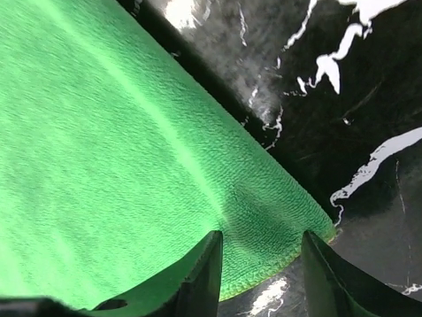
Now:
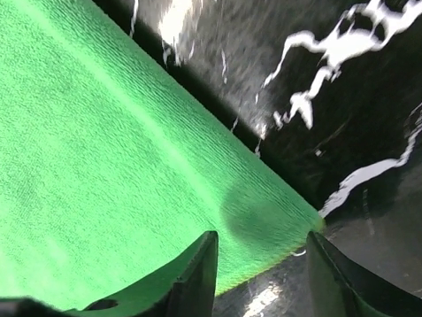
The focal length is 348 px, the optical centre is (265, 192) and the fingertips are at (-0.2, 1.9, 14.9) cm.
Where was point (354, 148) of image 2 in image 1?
[386, 115]
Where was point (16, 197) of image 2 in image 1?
[22, 191]
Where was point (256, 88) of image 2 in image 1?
[277, 50]
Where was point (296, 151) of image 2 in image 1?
[322, 120]
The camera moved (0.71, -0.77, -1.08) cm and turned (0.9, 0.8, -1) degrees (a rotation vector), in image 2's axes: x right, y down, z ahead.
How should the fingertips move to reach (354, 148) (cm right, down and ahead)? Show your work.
Match in image 1: (386, 115)
Lens distortion: small
Corrected for the turn = (386, 115) rotated by (-0.9, -0.8, 1) degrees = (381, 123)
Shift in x = 381 - 354 = 27 px
Pixels from centre = 381 - 265 = 116 px
Depth = (focal length × move right - pixels from centre × move ahead) / shift = (348 × 0.71 - 116 × (-1.08)) / 27 = (247.08 - (-125.28)) / 27 = 372.36 / 27 = 13.8 cm
Right of the camera = (x - centre x) × depth / focal length = (354 - 265) × 13.8 / 348 = 3.5 cm
Down from the camera = (y - centre y) × depth / focal length = (148 - 192) × 13.8 / 348 = -1.7 cm
From the fingertips = (right, down, depth) - fingertips = (3.5, -1.7, 13.8) - (-0.2, 1.9, 14.9) = (3.7, -3.6, -1.1) cm
If I closed now, would that point be between the fingertips? no
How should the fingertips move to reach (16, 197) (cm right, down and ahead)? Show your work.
Match in image 1: (22, 191)
Lens distortion: small
Corrected for the turn = (22, 191) rotated by (-0.9, -0.8, 1) degrees = (15, 192)
Shift in y = 192 - 197 = -5 px, too small to triangulate
Depth by eye ≈ 18.8 cm
Right of the camera ≈ -13.7 cm
Down from the camera ≈ 0.3 cm
From the fingertips = (right, down, depth) - fingertips = (-13.7, 0.3, 18.8) - (-0.2, 1.9, 14.9) = (-13.5, -1.6, 3.9) cm
If I closed now, would that point be between the fingertips? no
